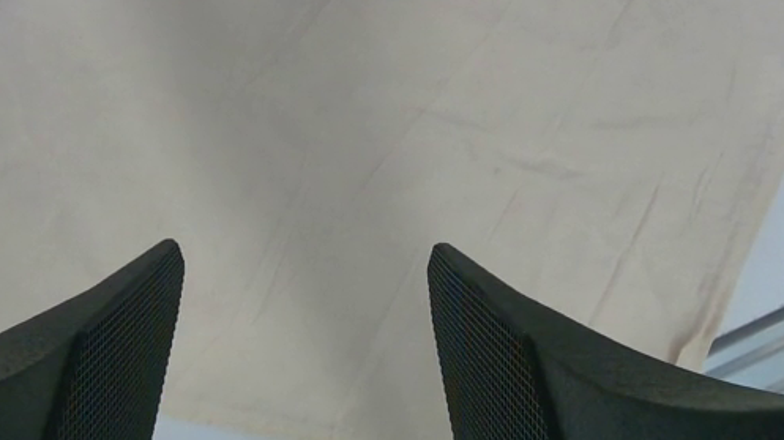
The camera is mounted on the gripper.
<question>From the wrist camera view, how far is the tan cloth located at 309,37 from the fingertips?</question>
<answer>7.2 inches.</answer>
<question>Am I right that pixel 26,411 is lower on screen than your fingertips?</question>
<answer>Yes.</answer>
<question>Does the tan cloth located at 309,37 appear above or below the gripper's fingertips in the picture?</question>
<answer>Above.</answer>
